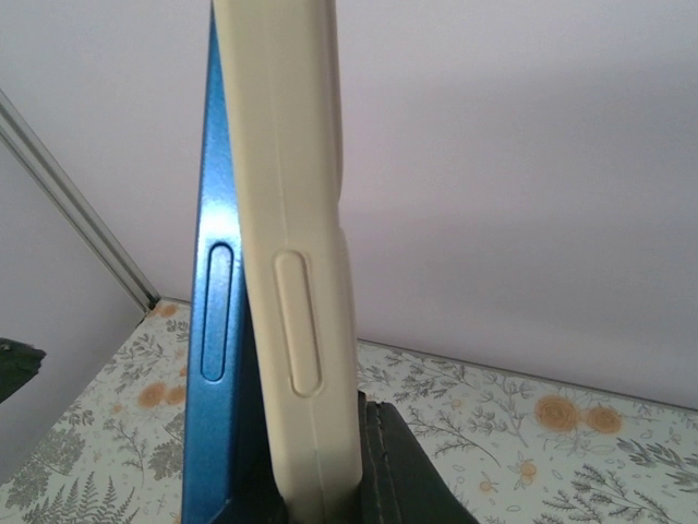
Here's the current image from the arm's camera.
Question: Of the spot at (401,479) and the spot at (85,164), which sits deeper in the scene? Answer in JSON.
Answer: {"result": "spot at (85,164)"}

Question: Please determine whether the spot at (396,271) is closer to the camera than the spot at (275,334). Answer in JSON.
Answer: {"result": false}

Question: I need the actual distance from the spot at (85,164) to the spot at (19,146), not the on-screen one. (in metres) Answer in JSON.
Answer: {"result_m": 0.091}

